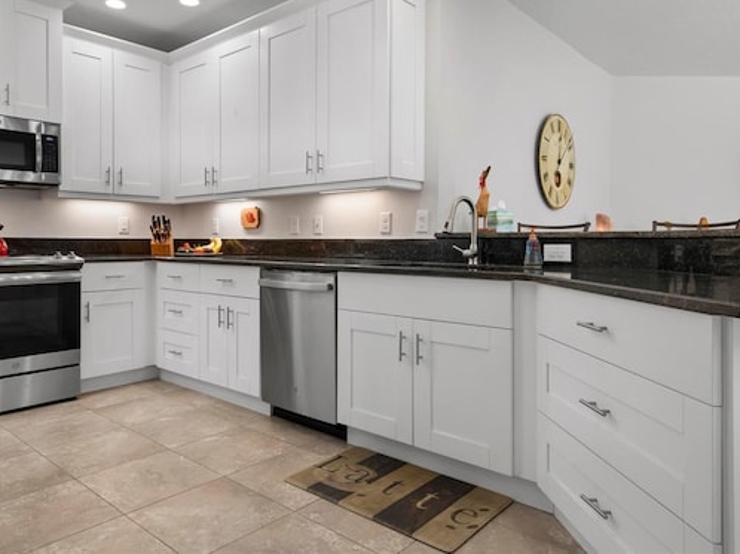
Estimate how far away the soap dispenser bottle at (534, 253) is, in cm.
250.2
